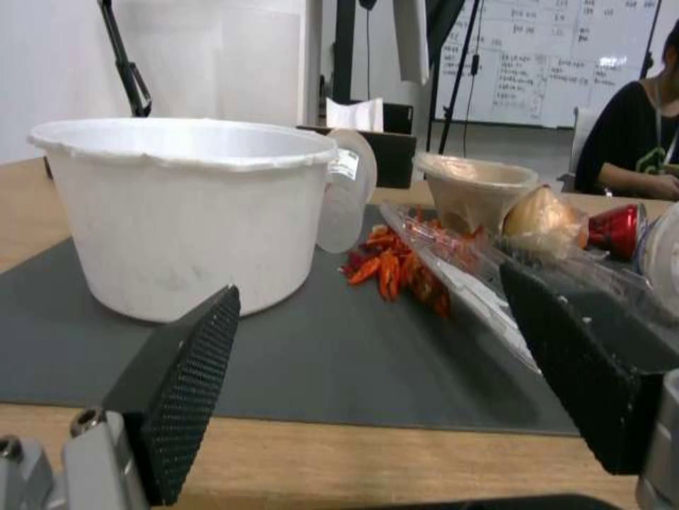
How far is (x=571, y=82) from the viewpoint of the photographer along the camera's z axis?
96.16 inches

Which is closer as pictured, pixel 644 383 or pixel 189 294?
pixel 644 383

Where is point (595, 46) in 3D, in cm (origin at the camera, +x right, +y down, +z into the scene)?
(178.7, -112.0, 238.1)

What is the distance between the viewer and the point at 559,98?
8.106 feet

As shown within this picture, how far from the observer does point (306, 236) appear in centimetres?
27.1

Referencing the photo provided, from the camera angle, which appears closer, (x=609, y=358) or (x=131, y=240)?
(x=609, y=358)

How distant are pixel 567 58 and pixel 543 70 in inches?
6.73

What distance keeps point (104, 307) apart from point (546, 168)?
3.30 m

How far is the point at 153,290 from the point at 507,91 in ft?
9.03

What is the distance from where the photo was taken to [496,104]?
2.47 metres

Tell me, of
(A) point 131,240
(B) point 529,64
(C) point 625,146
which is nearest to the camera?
(A) point 131,240

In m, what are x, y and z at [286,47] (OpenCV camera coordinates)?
(-0.103, -0.304, 0.653)

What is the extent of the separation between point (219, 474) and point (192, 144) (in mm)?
311

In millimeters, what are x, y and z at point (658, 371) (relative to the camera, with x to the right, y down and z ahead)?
(64, 17, 68)

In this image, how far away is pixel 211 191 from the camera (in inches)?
7.95

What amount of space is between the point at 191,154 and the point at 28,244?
0.17 m

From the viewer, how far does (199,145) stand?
1.281ft

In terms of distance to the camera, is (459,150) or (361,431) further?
(459,150)

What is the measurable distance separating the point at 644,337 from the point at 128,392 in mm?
117

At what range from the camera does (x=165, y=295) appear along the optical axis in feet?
0.74

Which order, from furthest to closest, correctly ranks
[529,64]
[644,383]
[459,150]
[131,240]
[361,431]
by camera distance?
[459,150] → [529,64] → [131,240] → [361,431] → [644,383]

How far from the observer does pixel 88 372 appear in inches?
7.53

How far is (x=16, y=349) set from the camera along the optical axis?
20.3cm
